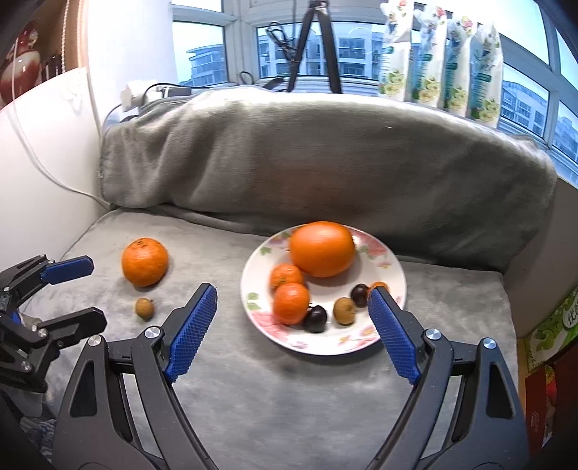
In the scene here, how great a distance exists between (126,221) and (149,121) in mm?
232

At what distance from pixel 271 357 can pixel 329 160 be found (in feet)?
0.710

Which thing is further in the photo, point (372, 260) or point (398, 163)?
point (372, 260)

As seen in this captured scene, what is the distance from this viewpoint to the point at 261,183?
278 millimetres

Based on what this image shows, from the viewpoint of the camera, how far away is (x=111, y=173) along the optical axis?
0.362 metres

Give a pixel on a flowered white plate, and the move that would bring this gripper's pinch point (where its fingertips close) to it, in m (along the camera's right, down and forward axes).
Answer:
[393, 274], offset (0.116, 0.016, 0.103)

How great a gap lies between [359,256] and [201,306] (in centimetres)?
22.1

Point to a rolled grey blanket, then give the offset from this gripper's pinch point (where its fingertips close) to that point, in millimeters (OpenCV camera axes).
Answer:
(324, 159), offset (36, -114, 108)

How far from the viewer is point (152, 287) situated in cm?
26.2

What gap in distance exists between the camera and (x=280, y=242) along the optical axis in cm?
28.7

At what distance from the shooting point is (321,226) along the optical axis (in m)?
0.244

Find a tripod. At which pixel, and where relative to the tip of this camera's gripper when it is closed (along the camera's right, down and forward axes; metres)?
[328,50], offset (0.053, -0.289, 0.108)

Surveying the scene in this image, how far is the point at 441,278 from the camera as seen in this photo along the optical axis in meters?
0.245

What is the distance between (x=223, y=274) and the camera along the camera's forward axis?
0.280m

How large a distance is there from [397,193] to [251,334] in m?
0.227

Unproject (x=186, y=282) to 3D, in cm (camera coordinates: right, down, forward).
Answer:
(-14.1, 7.2, 27.0)

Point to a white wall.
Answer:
(46, 160)

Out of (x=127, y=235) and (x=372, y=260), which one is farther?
(x=127, y=235)

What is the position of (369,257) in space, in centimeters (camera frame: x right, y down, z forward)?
(9.8, 3.5, 26.6)

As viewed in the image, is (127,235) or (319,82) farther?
(319,82)

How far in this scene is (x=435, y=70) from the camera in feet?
0.799

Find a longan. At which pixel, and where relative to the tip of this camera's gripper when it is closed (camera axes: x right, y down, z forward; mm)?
(145, 308), offset (-179, 61, 87)
